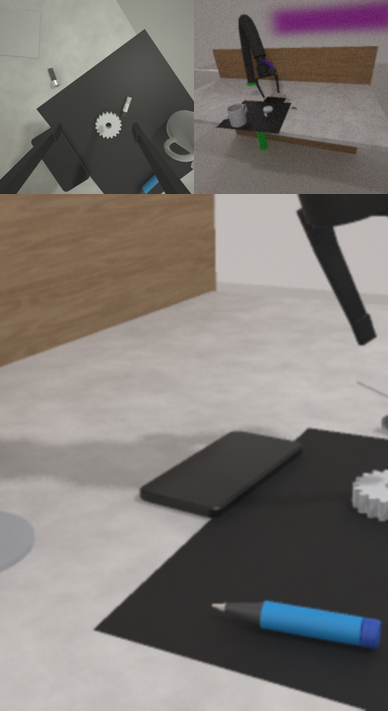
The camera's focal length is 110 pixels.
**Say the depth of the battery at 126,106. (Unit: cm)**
about 23.0 centimeters

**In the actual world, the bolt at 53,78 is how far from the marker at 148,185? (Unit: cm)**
about 32.1 centimeters

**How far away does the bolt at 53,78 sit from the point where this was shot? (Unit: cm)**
about 23.1 centimeters

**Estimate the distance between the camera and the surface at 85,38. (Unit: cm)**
about 23.7 centimeters

